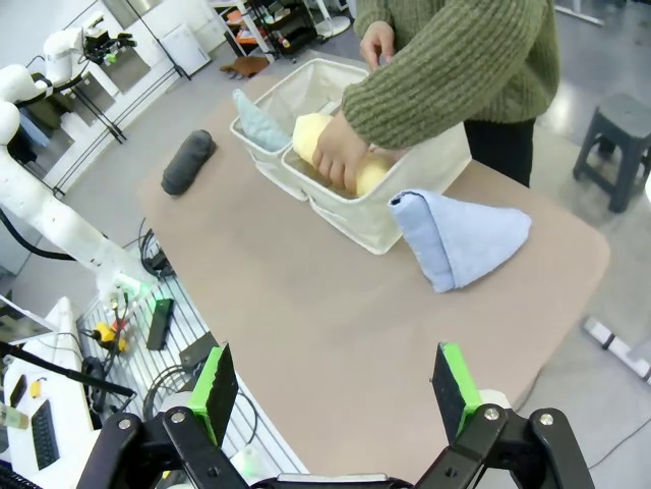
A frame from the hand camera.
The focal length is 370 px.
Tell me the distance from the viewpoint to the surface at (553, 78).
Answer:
Approximately 56.7 centimeters
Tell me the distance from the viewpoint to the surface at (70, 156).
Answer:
Approximately 362.5 centimeters
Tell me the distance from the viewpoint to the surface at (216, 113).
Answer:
Approximately 114.1 centimeters
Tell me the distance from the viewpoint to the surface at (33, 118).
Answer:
Approximately 290.4 centimeters
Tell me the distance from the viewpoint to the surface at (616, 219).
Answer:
Approximately 132.0 centimeters
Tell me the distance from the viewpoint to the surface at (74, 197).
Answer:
Approximately 353.0 centimeters
